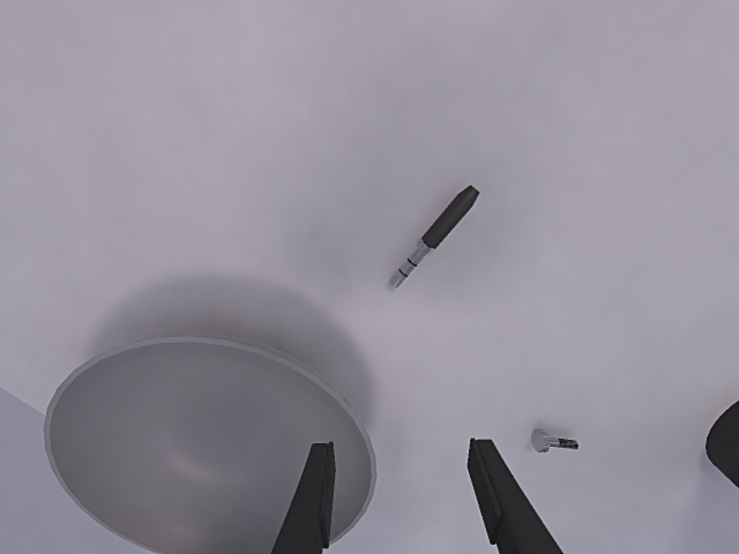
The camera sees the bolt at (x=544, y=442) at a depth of 22 centimeters.
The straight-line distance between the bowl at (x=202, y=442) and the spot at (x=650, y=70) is 33 centimeters.
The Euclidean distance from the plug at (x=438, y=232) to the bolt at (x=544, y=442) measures 16 centimeters.
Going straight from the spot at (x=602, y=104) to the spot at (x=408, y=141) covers 9 centimeters.
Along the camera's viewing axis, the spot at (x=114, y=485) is 22 centimeters out.
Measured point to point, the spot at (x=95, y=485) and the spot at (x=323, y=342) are 17 centimeters apart.
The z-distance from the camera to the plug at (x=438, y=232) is 17 centimeters.
